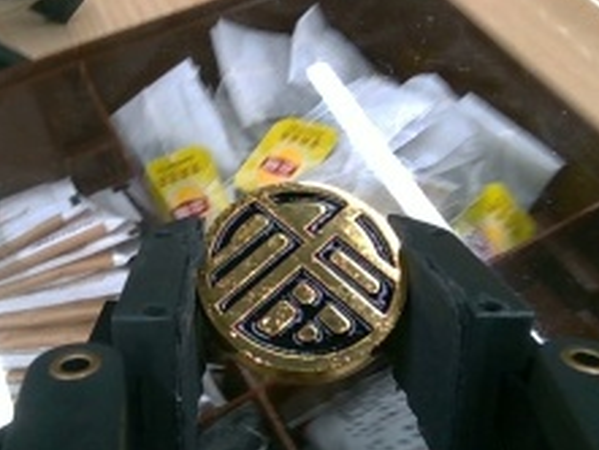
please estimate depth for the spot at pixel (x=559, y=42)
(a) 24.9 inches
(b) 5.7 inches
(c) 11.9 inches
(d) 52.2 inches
(c) 11.9 inches

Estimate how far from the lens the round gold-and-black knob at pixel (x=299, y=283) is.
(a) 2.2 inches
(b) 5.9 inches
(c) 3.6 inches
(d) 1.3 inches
(c) 3.6 inches

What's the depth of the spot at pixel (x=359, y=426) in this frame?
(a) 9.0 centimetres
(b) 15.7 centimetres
(b) 15.7 centimetres

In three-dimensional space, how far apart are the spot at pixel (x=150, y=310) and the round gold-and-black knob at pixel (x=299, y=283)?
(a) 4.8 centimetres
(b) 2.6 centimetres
(b) 2.6 centimetres

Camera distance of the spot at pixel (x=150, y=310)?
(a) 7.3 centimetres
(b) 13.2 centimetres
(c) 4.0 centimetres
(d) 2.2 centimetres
(a) 7.3 centimetres

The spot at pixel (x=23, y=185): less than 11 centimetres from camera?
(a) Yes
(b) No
(b) No

